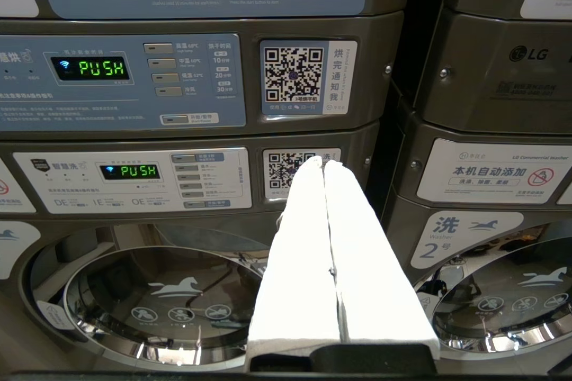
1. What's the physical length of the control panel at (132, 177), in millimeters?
End to end, the control panel at (132, 177) spans about 282 mm.
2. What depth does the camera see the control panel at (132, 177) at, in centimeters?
Measured from the camera, the control panel at (132, 177) is 44.2 cm away.
